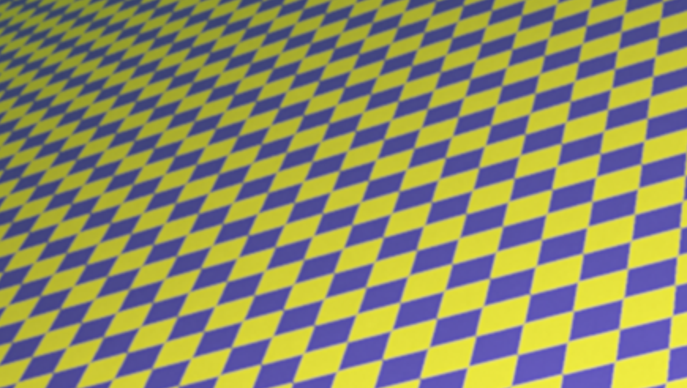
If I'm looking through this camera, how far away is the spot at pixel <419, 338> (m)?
About 1.6 m
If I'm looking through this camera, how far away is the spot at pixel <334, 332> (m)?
About 1.7 m
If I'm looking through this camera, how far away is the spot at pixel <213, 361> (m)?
About 1.7 m
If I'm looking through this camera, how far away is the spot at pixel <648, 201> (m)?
About 1.6 m
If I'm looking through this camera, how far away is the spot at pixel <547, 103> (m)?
About 1.9 m
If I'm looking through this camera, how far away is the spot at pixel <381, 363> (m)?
About 1.6 m
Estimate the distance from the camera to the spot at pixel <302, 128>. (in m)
About 2.1 m
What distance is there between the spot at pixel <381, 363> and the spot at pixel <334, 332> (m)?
About 0.1 m
